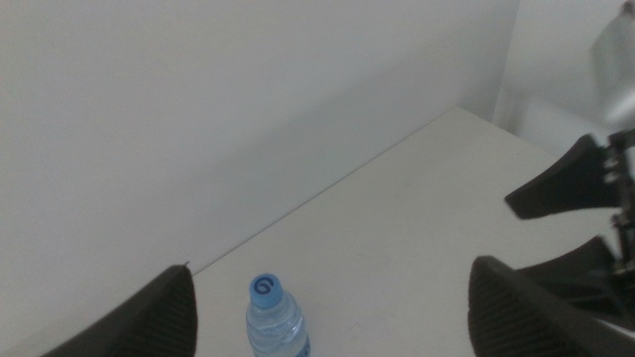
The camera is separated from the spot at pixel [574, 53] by 77.5cm.
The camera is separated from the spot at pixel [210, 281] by 67.6cm.
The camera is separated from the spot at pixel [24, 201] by 44.5cm.
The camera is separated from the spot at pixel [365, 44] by 63.8cm.
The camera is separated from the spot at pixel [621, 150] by 22.8cm.
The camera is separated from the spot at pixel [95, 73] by 42.5cm.
